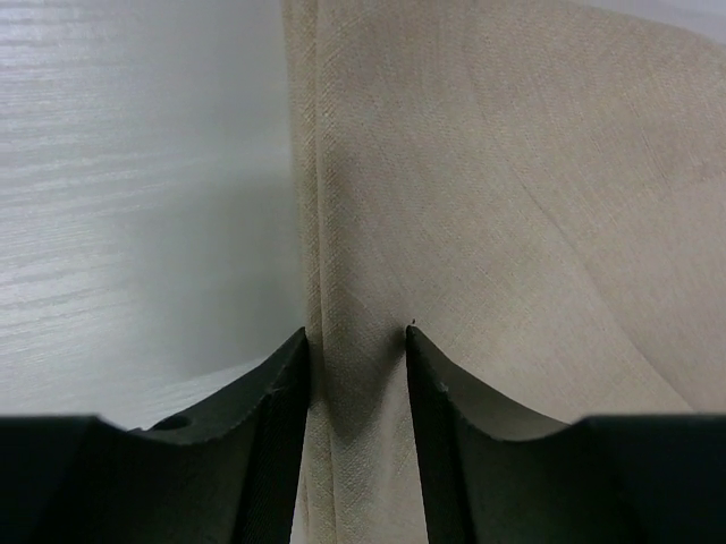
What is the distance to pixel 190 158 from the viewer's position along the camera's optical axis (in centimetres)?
12.3

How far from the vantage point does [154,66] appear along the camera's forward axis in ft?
0.371

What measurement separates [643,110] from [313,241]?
0.473 feet

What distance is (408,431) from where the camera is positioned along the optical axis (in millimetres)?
174

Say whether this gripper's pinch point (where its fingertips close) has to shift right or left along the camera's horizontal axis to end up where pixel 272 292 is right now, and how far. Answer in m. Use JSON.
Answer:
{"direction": "left", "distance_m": 0.026}

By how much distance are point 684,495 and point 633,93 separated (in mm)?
186

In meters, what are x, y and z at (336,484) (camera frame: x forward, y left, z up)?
(0.163, 0.009, -0.078)

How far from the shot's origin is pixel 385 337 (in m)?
0.156

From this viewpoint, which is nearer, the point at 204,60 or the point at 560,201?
the point at 204,60

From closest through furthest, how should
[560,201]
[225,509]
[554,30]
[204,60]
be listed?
[225,509], [204,60], [554,30], [560,201]

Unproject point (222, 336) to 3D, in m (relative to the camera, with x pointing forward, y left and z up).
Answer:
(0.141, 0.044, -0.020)

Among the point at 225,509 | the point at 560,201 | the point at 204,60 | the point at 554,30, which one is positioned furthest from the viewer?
the point at 560,201

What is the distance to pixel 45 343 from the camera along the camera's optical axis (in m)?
0.123

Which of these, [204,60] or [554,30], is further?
[554,30]

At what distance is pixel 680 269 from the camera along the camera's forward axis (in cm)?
21.4

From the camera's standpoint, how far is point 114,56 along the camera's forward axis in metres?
0.109

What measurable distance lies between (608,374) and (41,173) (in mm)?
236

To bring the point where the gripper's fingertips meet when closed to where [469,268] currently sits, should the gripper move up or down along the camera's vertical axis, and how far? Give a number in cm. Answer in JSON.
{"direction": "up", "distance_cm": 2.3}

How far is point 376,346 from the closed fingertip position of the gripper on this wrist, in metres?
0.011

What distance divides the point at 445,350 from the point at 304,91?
105 mm

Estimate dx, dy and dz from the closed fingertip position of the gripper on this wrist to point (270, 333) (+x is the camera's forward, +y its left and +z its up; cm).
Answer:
(-0.2, 2.8, 0.1)

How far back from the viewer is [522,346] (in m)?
0.185

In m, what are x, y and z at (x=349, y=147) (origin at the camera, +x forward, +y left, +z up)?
(0.136, 0.003, 0.038)

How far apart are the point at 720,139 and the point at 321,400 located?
0.673 ft

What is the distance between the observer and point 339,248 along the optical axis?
143mm

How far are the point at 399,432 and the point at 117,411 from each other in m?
0.099

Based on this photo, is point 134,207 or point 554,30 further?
point 554,30
